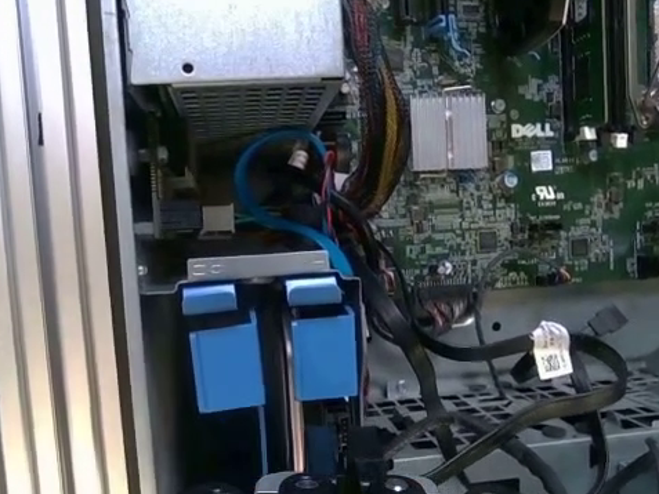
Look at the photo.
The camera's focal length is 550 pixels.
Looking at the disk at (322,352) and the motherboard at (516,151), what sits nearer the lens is the disk.
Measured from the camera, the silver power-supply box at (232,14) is 6.2 inches away.
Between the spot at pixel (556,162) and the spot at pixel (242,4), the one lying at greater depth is the spot at pixel (556,162).
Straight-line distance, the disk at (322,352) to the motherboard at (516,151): 8.3 inches.
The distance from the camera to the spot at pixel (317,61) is 6.4 inches.
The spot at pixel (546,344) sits 8.8 inches from the camera.
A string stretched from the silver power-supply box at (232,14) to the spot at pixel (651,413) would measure 10.7 inches.
